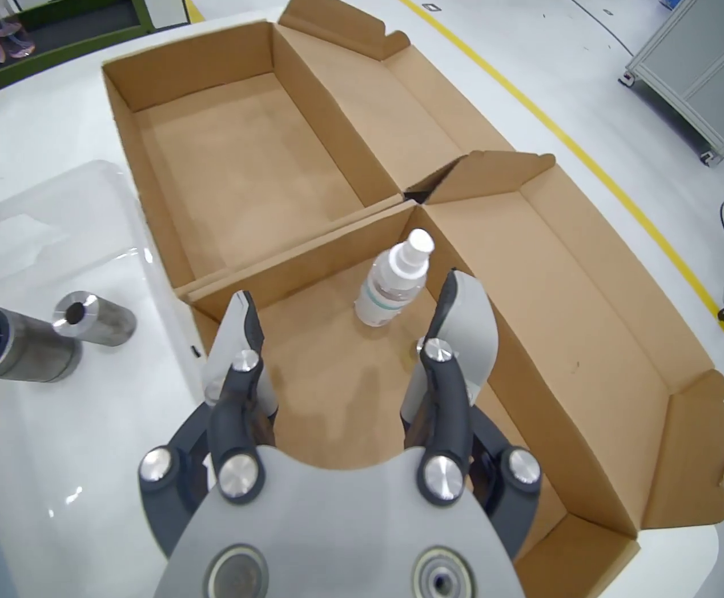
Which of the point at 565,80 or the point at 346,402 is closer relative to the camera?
the point at 346,402

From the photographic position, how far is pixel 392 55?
44.4 centimetres

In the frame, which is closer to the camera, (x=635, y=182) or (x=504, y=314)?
(x=504, y=314)

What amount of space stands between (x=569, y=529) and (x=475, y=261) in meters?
0.25

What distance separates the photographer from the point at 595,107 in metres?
1.63

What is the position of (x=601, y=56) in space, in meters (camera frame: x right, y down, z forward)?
(1.945, -1.946, 1.969)

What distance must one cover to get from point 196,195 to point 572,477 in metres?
0.46

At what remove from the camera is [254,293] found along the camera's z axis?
0.24m

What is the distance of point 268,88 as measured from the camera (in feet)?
1.19

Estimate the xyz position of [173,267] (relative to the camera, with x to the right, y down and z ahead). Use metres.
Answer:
(-0.155, -0.025, 0.212)

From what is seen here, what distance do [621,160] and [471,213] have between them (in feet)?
6.37

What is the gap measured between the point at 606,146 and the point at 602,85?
76.4 cm

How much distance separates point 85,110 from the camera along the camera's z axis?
320 millimetres

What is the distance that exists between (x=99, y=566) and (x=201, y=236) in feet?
0.98

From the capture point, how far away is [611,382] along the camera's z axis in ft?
0.84

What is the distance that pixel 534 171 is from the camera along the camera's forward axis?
34.1 centimetres

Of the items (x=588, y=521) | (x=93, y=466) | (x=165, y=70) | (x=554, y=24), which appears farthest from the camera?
(x=554, y=24)

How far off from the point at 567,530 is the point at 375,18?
671 mm

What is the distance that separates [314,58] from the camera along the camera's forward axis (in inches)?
12.41

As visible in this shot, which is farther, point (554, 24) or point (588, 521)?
point (554, 24)

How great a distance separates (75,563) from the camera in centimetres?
18.2

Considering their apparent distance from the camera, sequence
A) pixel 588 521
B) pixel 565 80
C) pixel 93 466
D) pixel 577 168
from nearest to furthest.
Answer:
pixel 93 466 < pixel 588 521 < pixel 577 168 < pixel 565 80

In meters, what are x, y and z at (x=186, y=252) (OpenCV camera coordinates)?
(-0.187, -0.048, 0.275)
